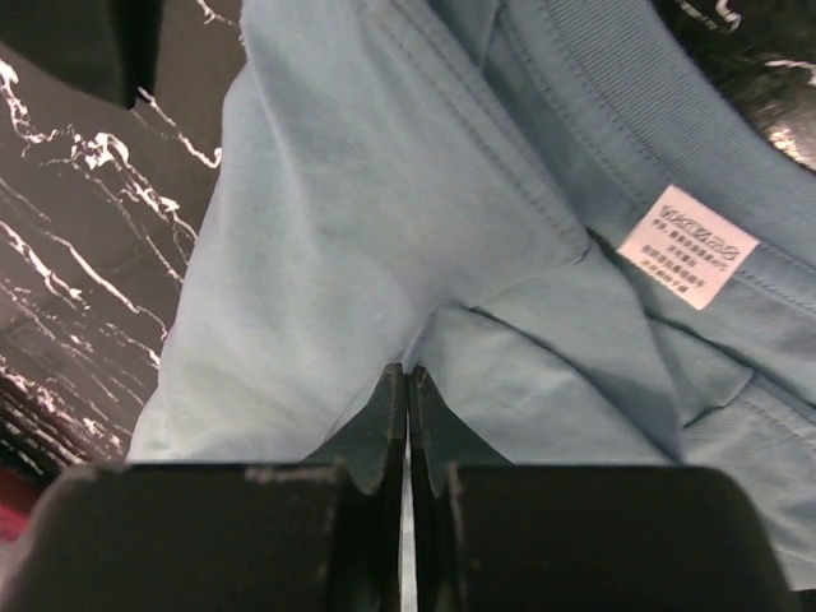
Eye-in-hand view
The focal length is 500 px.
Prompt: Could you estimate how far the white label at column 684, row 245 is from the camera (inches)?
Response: 4.6 inches or so.

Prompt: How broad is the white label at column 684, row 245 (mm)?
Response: Around 25 millimetres, I'd say.

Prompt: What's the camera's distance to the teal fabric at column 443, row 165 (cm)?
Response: 13.6 centimetres or so.

